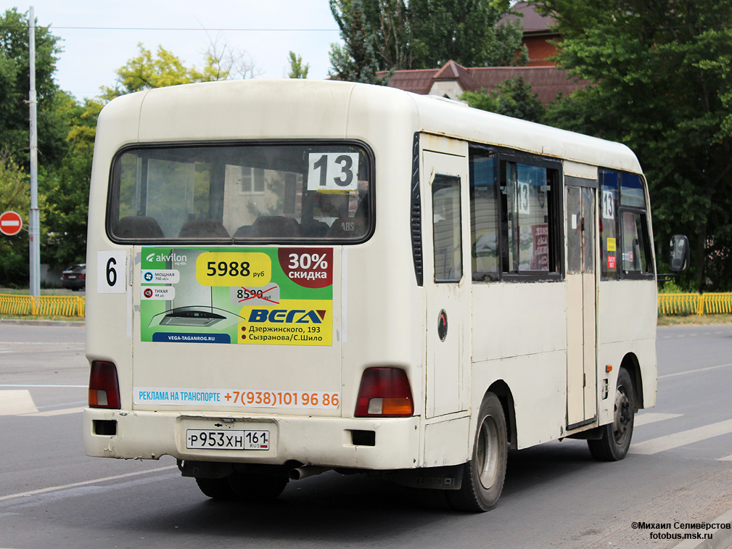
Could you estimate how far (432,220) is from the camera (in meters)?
6.94

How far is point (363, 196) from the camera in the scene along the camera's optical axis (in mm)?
6687

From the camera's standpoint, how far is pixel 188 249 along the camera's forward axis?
6979mm

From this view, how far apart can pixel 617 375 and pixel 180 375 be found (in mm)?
5019

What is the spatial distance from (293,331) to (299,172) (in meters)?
1.00

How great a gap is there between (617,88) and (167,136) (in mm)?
40157

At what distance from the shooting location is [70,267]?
188 feet

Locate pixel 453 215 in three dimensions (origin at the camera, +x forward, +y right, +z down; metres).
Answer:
(7.30, 0.59, -0.40)

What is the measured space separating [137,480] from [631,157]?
231 inches

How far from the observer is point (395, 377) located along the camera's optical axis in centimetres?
653

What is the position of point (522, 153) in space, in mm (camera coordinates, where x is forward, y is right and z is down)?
(8463, 1224, -946)

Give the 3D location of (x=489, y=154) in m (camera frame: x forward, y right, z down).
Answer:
(7.91, 0.90, -0.87)

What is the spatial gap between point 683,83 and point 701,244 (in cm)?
712

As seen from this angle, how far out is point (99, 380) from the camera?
7091mm

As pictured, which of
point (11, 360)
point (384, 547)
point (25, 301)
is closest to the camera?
point (384, 547)

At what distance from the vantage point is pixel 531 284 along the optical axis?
334 inches

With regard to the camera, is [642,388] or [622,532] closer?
[622,532]

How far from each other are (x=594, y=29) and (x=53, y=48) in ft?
144

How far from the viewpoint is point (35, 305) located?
34.5 meters

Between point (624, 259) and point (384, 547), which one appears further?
point (624, 259)

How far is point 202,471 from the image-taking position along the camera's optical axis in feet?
23.2

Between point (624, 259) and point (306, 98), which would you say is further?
point (624, 259)

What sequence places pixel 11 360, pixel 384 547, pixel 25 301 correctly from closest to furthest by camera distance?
1. pixel 384 547
2. pixel 11 360
3. pixel 25 301
